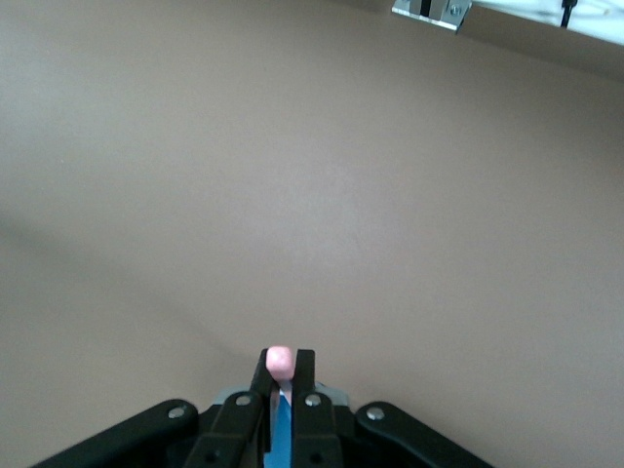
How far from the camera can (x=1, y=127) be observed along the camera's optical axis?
0.52 meters

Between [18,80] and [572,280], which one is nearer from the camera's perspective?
[572,280]

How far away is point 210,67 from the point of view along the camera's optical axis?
1.557 feet

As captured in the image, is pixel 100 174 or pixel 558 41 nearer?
pixel 558 41

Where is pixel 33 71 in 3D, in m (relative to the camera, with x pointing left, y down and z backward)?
(0.391, -0.228, -0.521)

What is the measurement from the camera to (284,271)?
1.386 feet

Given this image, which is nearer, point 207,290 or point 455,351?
point 455,351

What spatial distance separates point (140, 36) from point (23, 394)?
1.560 feet

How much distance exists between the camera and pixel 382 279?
1.323 feet

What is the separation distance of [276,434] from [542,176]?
14.27 inches

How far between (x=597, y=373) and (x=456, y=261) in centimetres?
16.4

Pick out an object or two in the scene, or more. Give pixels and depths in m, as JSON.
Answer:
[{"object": "chopstick", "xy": [280, 363], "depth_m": 0.140}]

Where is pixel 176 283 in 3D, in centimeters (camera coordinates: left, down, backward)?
(16.1, 5.6, -44.0)

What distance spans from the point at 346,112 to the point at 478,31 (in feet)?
0.57

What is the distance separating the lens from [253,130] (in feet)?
1.48

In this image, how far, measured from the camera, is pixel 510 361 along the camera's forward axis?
1.217 ft

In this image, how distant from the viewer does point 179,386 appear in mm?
422

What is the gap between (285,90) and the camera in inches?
17.82
